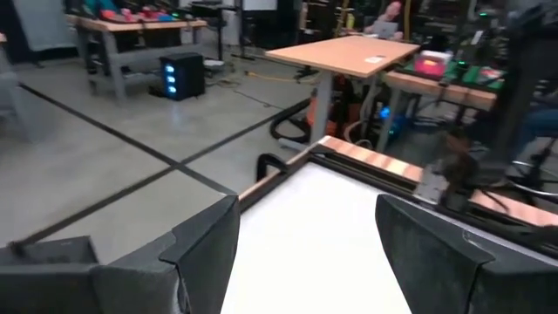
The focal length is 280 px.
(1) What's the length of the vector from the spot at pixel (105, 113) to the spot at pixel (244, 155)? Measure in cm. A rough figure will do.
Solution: 131 cm
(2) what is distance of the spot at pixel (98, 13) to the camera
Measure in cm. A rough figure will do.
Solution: Somewhere near 211 cm.
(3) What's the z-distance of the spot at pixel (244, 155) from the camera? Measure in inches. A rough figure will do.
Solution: Roughly 79 in from the viewpoint.
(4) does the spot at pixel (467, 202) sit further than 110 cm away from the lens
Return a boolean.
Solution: False
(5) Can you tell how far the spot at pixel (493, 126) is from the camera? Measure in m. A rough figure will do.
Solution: About 0.53 m from the camera.
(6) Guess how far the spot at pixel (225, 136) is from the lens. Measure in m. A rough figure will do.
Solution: Estimated at 2.22 m.
